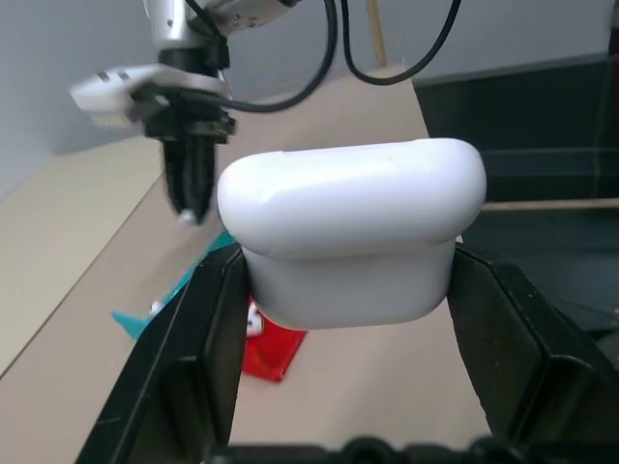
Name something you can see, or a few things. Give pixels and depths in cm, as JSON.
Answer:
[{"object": "case", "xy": [354, 227], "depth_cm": 7.3}]

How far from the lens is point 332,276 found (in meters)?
0.086

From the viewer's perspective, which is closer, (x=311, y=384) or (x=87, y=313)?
(x=311, y=384)

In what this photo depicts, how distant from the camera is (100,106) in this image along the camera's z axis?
0.246 m

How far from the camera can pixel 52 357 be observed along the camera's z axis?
1.015ft

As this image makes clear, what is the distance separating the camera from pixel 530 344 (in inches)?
2.42

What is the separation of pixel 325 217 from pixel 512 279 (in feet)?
0.126

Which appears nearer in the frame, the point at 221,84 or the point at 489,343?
the point at 489,343

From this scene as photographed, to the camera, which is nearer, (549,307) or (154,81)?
(549,307)

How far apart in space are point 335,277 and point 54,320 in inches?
14.30

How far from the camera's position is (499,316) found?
71 mm

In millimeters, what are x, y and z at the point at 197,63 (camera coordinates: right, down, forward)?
(-93, -141, 315)

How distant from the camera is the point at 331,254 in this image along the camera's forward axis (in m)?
0.078

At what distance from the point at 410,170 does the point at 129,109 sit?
0.237 m

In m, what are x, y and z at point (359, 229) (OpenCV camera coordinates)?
(0.009, -0.001, 0.073)

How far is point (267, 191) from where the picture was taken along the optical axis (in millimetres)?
72

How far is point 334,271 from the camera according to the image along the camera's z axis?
86 mm

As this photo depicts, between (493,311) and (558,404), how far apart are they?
0.72 inches
